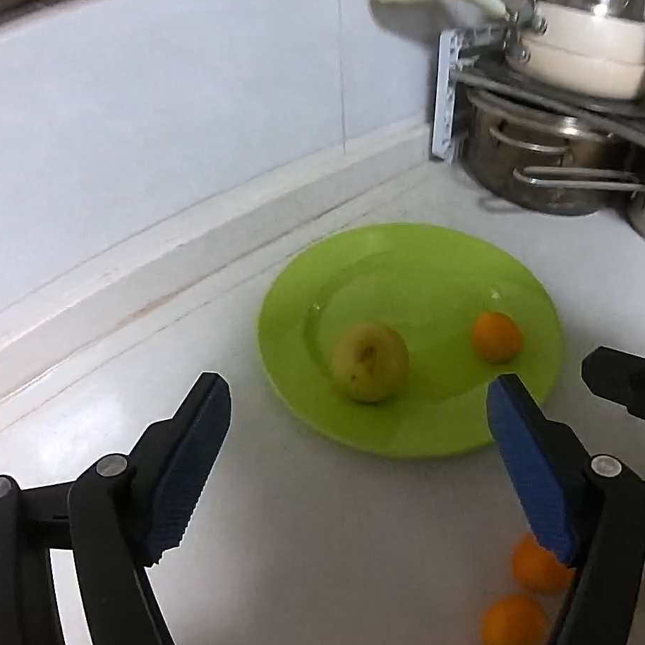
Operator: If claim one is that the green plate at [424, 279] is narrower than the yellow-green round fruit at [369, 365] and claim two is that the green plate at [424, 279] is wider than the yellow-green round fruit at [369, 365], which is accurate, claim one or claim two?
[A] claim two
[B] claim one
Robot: A
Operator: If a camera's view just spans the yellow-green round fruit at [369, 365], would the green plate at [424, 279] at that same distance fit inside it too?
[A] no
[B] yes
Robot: A
